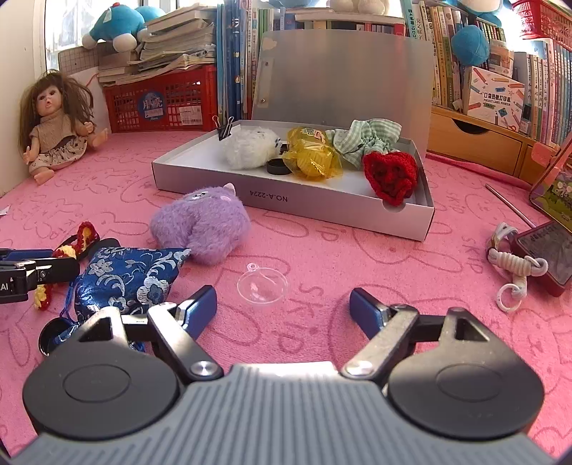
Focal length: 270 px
Question: Estimate the camera's range to the open grey box at pixel 293,200. (in millimeters) Roughly is fine.
Answer: 235 millimetres

Question: How far away from the viewer does the yellow bag at pixel 313,154 sit? (in millimeters) Roughly is fine.
Answer: 290 millimetres

Question: For this image, determine the depth of the white plush at pixel 250,148. (in millimeters) Roughly is fine.
Answer: 312 millimetres

Question: Which is the far one, the red crochet heart at pixel 391,175 or the point at 315,287?
Answer: The red crochet heart at pixel 391,175

